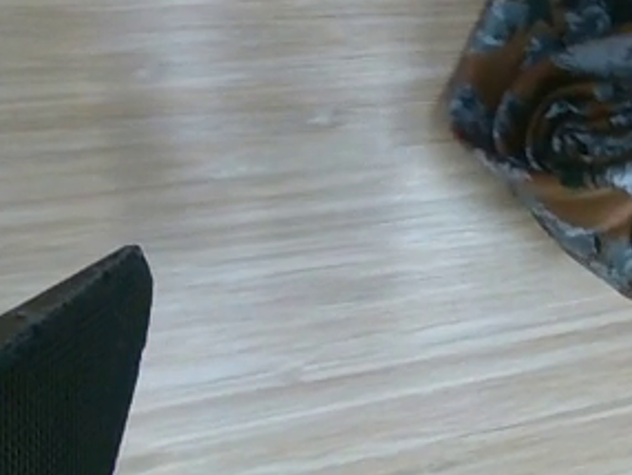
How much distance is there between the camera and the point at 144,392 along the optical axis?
0.809 ft

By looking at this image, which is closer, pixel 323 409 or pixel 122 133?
pixel 122 133

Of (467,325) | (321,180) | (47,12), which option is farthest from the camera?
(467,325)

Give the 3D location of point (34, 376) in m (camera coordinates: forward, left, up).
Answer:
(0.112, 0.034, -0.017)

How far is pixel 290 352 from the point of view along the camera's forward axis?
0.837 feet

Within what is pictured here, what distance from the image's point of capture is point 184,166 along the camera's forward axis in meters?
0.235

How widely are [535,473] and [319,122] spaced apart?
5.51 inches

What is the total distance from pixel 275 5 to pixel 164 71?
34 millimetres

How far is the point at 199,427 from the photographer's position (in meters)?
0.253

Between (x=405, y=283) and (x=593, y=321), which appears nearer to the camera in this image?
(x=405, y=283)

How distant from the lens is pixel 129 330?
147 mm

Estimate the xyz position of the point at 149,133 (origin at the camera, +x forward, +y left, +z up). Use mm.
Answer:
(231, 43, 27)

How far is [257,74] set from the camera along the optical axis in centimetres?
23.4

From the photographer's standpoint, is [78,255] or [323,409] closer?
[78,255]

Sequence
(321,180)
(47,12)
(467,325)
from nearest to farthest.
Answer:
(47,12) < (321,180) < (467,325)

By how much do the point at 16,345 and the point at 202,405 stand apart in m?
0.148

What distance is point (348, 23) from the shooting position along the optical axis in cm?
23.7

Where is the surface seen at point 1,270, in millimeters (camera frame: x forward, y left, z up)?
(229, 78, -8)

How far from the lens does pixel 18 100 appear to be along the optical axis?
22.1 centimetres

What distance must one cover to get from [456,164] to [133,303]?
0.436 ft

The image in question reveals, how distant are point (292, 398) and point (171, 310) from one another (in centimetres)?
4.5

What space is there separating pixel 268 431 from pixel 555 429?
0.097 metres

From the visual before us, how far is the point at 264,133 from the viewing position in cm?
23.8
